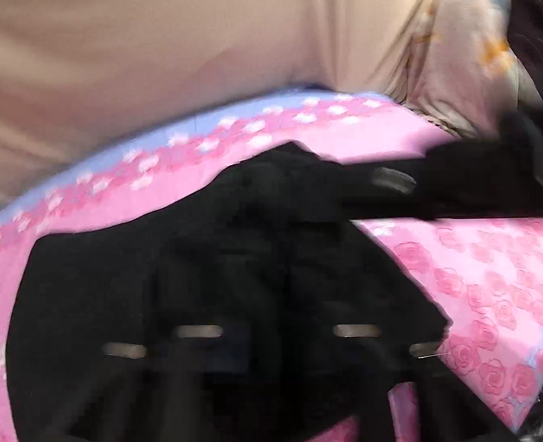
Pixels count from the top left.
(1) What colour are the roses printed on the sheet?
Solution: Pink
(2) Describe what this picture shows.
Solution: A gripper reaches over a piece of dark cloth lying on a patterned sheet, with pale fabric behind it.
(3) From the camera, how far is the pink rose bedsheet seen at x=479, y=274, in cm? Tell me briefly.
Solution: 18 cm or so.
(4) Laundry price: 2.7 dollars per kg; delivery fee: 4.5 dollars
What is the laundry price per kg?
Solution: 2.7 dollars per kg
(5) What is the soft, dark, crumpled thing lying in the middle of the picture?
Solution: It is a piece of black fabric, possibly a garment.
